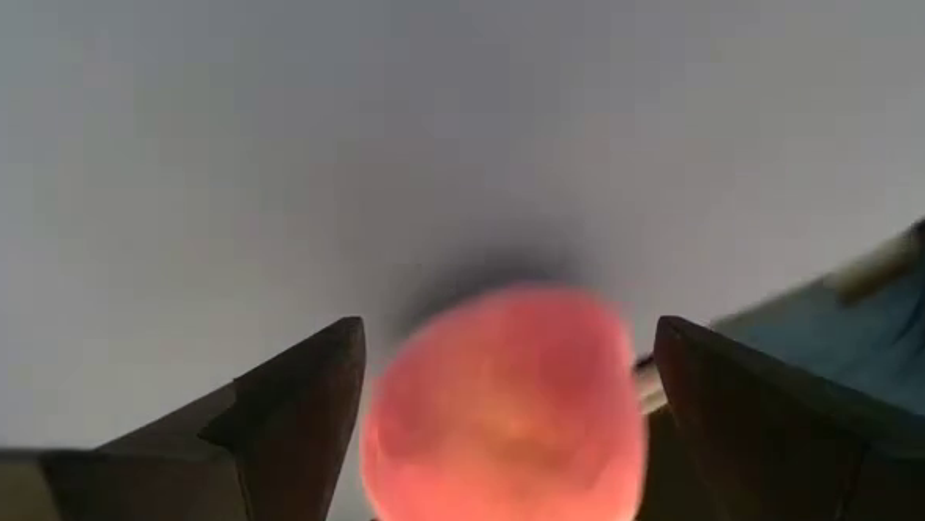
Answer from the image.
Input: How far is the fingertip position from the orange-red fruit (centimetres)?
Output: roughly 2.6 centimeters
